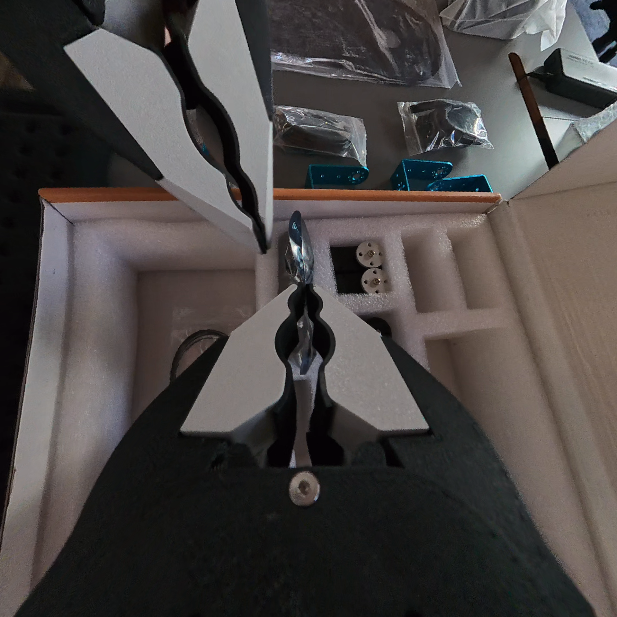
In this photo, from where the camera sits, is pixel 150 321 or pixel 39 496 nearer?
pixel 39 496

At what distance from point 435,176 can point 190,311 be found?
291 mm

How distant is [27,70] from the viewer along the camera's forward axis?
0.250ft

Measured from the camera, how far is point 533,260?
0.179 m

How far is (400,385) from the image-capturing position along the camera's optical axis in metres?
0.076

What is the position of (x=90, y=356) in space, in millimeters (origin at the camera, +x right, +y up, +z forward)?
(-114, -25, 135)

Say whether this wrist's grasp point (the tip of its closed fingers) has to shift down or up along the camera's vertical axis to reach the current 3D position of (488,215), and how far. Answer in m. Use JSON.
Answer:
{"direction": "up", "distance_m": 0.057}

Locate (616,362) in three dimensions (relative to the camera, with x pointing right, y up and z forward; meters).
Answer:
(0.188, -0.033, 0.158)

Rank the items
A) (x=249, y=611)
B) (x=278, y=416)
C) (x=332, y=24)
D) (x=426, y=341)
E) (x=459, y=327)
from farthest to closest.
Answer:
1. (x=332, y=24)
2. (x=426, y=341)
3. (x=459, y=327)
4. (x=278, y=416)
5. (x=249, y=611)

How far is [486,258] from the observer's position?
0.615ft

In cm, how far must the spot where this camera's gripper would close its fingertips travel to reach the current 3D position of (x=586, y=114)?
53.0

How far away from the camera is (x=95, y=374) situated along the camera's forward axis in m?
0.136

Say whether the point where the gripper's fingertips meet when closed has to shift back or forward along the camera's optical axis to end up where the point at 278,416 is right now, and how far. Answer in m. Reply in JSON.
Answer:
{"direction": "back", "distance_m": 0.083}

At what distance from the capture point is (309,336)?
141 millimetres

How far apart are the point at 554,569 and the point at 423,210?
189 mm

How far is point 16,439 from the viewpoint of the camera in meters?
0.108

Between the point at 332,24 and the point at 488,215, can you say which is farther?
the point at 332,24

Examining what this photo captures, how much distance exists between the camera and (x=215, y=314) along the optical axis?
20.6 cm

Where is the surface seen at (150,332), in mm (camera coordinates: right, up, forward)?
(-119, -18, 195)

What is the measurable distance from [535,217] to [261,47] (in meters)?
0.200

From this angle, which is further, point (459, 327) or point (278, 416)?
point (459, 327)

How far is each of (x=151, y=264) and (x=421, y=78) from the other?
394mm

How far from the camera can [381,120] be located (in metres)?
0.304

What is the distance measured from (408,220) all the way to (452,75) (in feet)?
1.018

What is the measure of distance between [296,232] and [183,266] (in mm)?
102

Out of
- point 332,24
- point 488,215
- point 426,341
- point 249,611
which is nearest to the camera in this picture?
point 249,611

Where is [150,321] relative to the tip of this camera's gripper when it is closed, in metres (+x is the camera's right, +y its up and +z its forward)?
(-0.119, -0.023, 0.044)
